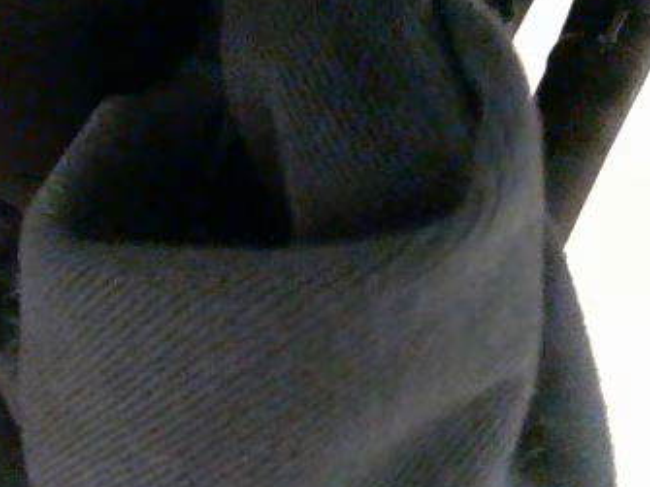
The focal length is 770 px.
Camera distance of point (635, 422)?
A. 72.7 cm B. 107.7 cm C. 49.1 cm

C

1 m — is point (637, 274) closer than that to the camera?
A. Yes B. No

A

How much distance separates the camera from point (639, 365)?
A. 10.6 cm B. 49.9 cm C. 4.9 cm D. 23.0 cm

B

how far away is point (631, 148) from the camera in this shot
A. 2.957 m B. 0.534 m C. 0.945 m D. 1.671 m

B

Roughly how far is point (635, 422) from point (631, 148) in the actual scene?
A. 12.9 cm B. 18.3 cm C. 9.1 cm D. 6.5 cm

B

